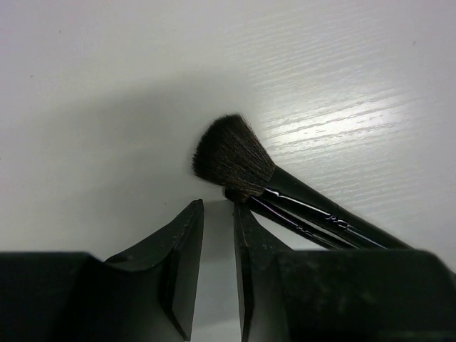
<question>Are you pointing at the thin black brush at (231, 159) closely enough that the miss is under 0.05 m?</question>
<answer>yep</answer>
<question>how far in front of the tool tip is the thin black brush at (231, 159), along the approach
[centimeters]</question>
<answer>around 1.4 cm</answer>
